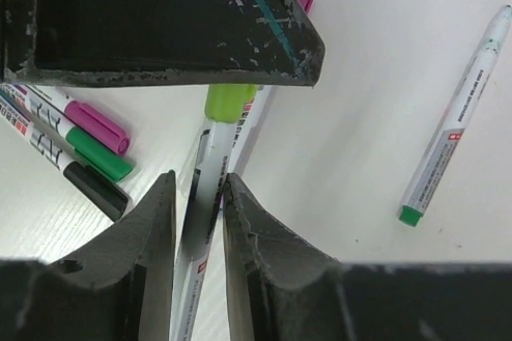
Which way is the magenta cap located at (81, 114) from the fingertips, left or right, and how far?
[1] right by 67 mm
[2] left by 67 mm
2
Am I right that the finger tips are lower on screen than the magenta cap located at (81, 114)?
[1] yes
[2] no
1
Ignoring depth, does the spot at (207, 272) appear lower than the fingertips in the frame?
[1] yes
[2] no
1
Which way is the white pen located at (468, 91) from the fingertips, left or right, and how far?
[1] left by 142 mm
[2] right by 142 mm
2
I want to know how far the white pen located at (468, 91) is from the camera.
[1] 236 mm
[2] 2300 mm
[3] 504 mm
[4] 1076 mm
1
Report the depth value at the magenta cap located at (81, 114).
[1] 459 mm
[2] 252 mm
2
